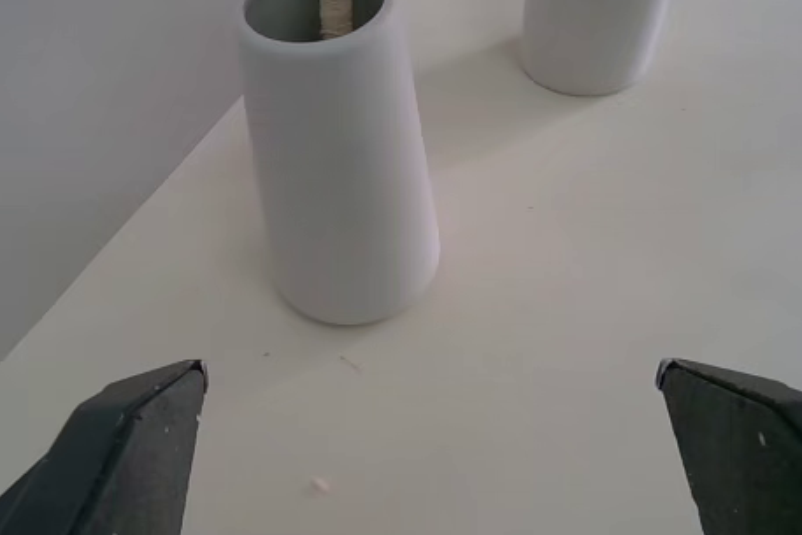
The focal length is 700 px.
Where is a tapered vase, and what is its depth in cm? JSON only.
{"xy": [339, 176], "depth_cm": 25.1}
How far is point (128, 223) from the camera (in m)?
0.376
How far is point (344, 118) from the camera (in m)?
0.233
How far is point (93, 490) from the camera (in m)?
0.064
